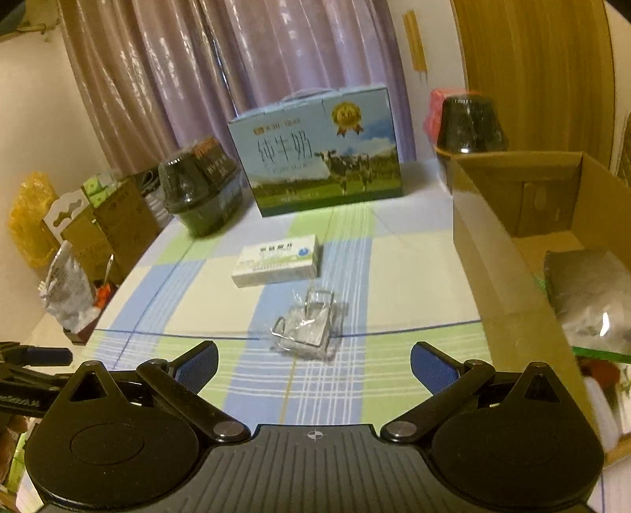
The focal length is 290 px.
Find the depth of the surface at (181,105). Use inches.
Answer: It's roughly 48.8 in from the lens.
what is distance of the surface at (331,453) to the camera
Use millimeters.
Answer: Depth: 51 mm.
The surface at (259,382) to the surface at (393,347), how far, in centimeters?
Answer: Around 14.4 cm.
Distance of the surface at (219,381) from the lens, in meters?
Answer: 0.303 m, roughly.
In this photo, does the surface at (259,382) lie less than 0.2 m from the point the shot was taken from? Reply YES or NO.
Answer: NO
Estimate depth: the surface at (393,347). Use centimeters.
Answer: About 28.5 cm from the camera.
